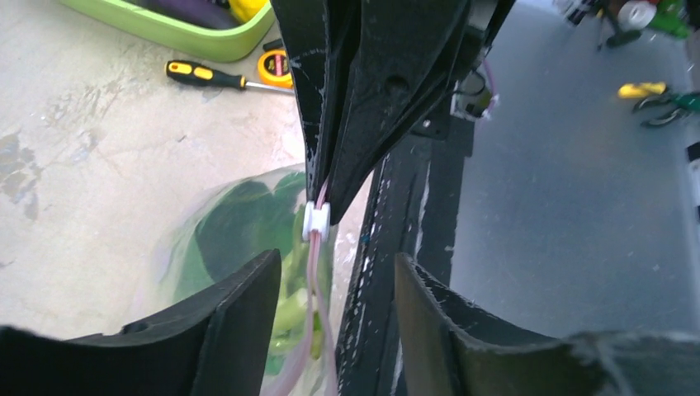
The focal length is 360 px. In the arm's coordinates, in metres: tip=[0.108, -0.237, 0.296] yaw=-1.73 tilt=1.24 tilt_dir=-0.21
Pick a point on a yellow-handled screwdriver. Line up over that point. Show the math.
Yellow-handled screwdriver: at (191, 73)
Spot straight below the gripper: (309, 315)
Offset right in the picture ≈ -0.172 m
Offset up in the picture ≈ 0.297 m
Picture right, in the arm's axes = (cos(yaw), sin(yaw)) = (cos(-1.73), sin(-1.73)) = (-0.159, -0.987)
Picture up, in the arm's axes = (-sin(yaw), cos(yaw)) = (0.987, -0.159)
Move = offset right · picture right + offset up · picture up = -0.172 · (-0.159, -0.987) + 0.297 · (0.987, -0.159) = (0.320, 0.123) m
New position = tip + move = (0.108, -0.237) + (0.320, 0.123) = (0.428, -0.114) m
Distance to move = √(0.320² + 0.123²) = 0.343 m
Already lined up (within 0.02 m)? 0.343 ≥ 0.02, so no
